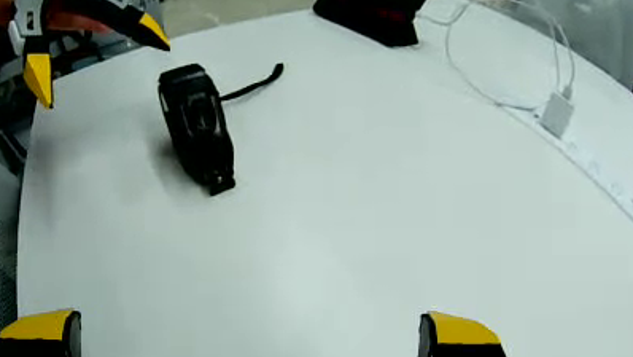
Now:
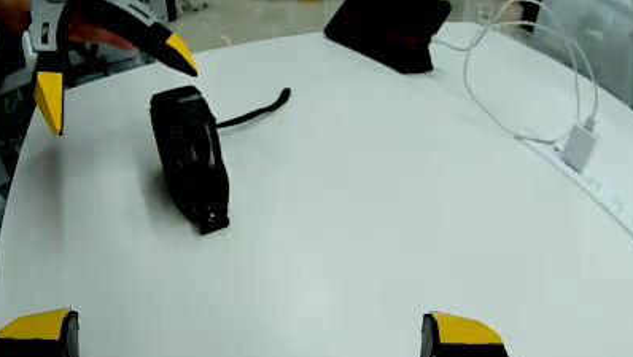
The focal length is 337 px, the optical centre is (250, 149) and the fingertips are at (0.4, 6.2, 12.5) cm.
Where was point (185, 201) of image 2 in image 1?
[194, 167]
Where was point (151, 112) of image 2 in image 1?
[160, 89]
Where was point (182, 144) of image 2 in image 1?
[191, 115]
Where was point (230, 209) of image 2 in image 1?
[235, 172]
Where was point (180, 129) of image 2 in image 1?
[188, 103]
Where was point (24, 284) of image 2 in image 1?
[48, 258]
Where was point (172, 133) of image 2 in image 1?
[182, 106]
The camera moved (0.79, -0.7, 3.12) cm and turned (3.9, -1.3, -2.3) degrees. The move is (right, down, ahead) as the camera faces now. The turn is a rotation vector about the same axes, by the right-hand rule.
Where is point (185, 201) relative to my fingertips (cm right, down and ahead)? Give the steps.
Match in image 1: (194, 167)
Lens distortion: too large to triangulate
Estimated depth ≈ 25.4 cm
Right of the camera = (x - centre x) * depth / focal length = (185 - 250) * 25.4 / 337 = -4.9 cm
Down from the camera = (y - centre y) * depth / focal length = (201 - 149) * 25.4 / 337 = 3.9 cm
Offset = (right, down, depth) - fingertips = (-4.9, 3.9, 25.4) - (0.4, 6.2, 12.5) = (-5.3, -2.3, 12.9) cm
Between the fingers? no
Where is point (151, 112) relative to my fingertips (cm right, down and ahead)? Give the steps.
Match in image 1: (160, 89)
Lens distortion: small
With the camera's turn undone = (160, 89) rotated by (-3.9, 1.3, 2.3) degrees = (171, 109)
Disparity in x = 171 - 151 = 20 px
Pixels from centre = 171 - 250 = -79 px
Depth = (focal length * move right - pixels from centre * move ahead) / disparity = (337 * 0.79 - (-79) * 3.12) / 20 = (266.23 - (-246.48)) / 20 = 512.71 / 20 = 25.6 cm
Right of the camera ≈ -7.8 cm
Down from the camera ≈ -2.9 cm
Offset = (right, down, depth) - fingertips = (-7.8, -2.9, 25.6) - (0.4, 6.2, 12.5) = (-8.2, -9.1, 13.1) cm
Between the fingers? no
